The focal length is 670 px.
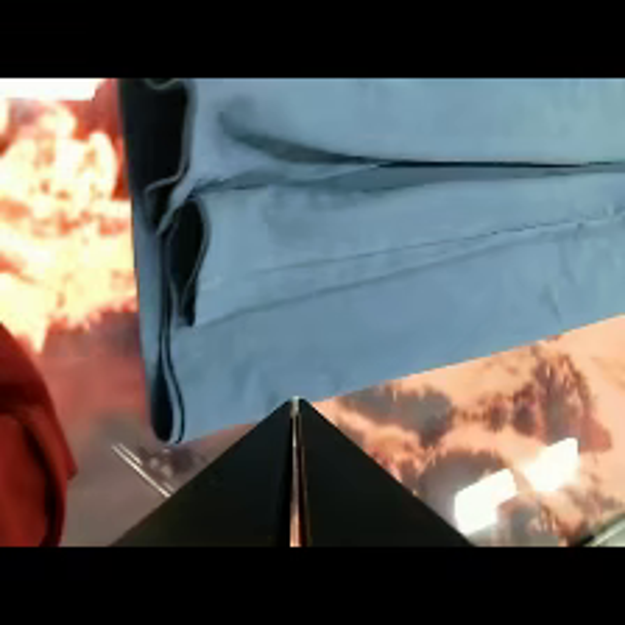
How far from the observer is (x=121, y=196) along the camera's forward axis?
29.9 centimetres

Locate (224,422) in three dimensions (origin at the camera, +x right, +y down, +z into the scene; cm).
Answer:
(-3.5, 5.3, 35.6)

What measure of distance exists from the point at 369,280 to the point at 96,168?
6.63 inches

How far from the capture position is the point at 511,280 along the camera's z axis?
0.465m

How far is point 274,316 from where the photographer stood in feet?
1.175

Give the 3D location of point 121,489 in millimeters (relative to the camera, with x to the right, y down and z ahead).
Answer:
(-84, 82, 330)

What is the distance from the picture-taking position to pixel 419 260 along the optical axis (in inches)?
15.99

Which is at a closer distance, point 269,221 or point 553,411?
point 269,221

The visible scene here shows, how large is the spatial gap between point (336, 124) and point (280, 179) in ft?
0.125

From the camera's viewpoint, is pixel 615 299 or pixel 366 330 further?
pixel 615 299

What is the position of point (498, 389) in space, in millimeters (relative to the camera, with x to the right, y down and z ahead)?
(153, 49, 496)

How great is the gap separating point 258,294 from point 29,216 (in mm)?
116

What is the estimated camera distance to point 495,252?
0.450m

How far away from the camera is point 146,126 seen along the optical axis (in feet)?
0.955

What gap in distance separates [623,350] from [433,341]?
0.842ft

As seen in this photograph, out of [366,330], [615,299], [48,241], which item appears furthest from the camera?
[615,299]

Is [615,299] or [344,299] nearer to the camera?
[344,299]

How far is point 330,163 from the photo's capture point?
0.348m

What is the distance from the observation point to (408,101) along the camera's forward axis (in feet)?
1.189

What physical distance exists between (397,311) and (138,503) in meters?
0.185

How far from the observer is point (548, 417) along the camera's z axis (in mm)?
545

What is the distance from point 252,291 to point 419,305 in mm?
125

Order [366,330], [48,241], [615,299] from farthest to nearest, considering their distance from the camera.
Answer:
[615,299]
[366,330]
[48,241]
